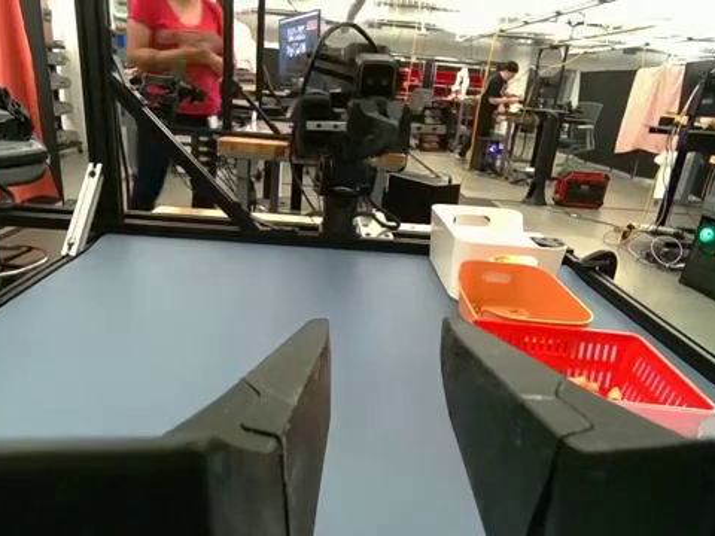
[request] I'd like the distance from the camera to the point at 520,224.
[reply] 0.75 metres
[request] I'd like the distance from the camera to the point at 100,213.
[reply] 0.75 metres
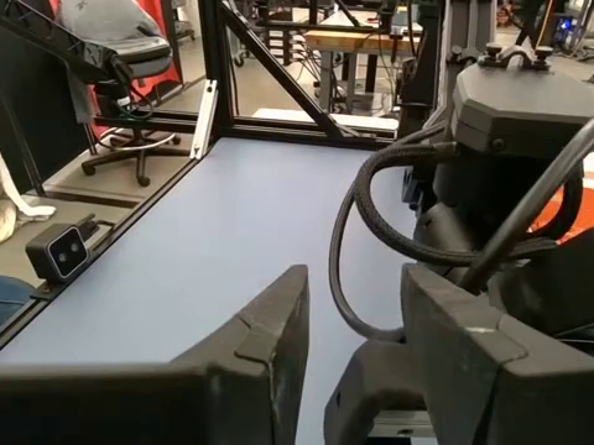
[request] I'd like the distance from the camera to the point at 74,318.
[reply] 0.40 metres
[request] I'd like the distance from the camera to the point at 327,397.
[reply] 0.32 metres
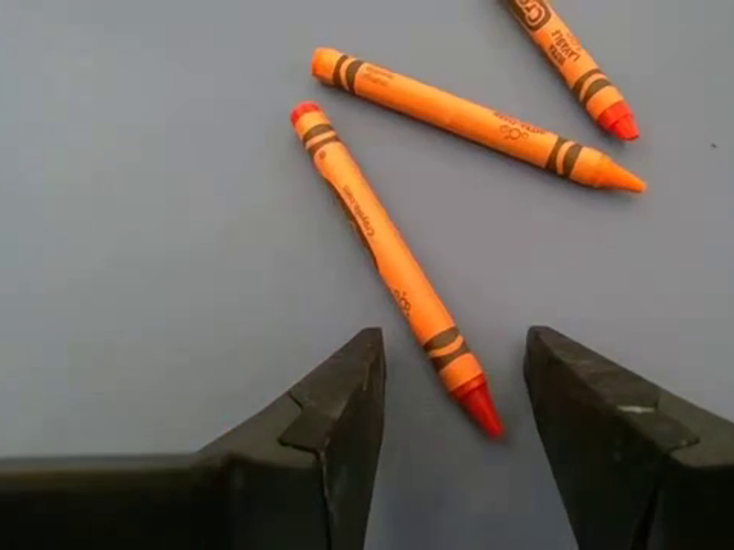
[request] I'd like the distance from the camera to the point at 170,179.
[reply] 0.13 metres
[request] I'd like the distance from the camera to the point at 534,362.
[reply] 0.10 metres
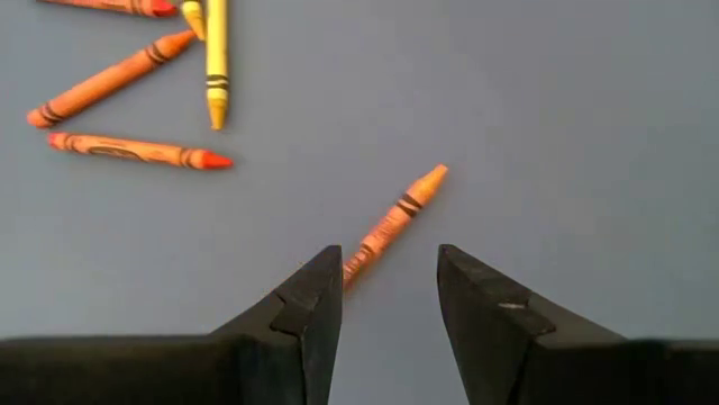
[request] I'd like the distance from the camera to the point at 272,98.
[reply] 0.16 metres
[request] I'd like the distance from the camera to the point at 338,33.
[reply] 0.16 metres
